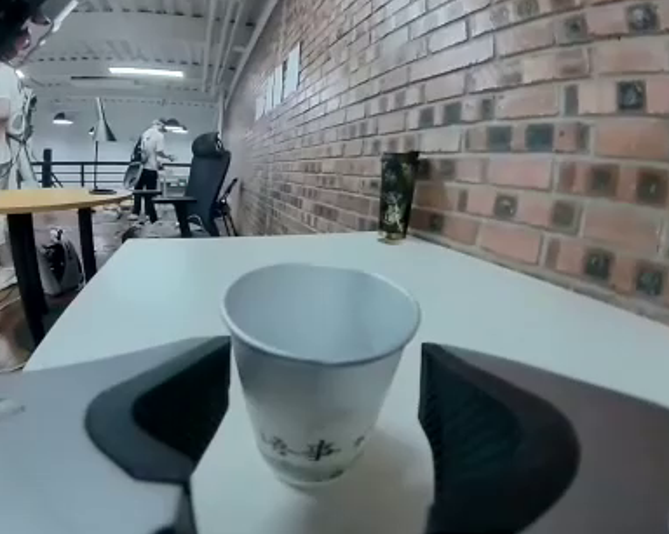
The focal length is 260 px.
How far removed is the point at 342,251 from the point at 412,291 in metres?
0.172

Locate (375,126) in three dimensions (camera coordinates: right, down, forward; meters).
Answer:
(0.122, -0.404, 0.684)

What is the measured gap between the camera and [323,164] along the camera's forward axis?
3.279ft

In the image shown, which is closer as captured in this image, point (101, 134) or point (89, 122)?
point (101, 134)

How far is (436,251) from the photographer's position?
0.506 m

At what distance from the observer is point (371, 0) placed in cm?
57.9

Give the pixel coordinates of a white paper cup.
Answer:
[321, 362]

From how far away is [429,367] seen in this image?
87mm

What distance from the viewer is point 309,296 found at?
119 mm

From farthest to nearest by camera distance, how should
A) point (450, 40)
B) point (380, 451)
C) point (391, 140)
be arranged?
point (391, 140)
point (450, 40)
point (380, 451)

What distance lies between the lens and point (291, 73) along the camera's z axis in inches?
48.53

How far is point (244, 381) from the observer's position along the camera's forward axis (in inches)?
3.32

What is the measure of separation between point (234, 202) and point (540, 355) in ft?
11.952

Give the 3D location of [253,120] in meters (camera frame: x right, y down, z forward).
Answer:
(-0.781, -1.370, 2.181)

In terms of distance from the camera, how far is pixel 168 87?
3344mm

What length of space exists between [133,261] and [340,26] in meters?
1.065

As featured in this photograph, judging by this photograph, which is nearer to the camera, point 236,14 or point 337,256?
point 337,256

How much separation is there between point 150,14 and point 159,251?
4025 millimetres
